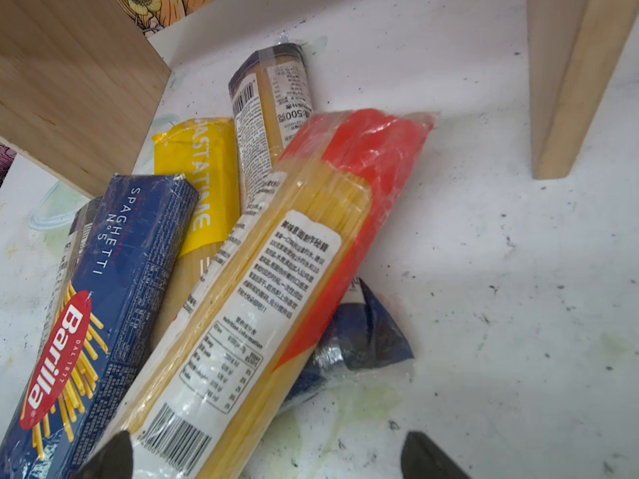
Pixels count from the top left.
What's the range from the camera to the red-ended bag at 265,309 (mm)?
147 millimeters
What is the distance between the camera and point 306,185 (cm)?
17.1 centimeters
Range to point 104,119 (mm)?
333 millimeters
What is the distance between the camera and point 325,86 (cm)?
30.1 centimeters
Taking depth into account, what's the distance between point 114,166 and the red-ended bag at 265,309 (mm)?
303 millimeters
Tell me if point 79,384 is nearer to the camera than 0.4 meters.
yes
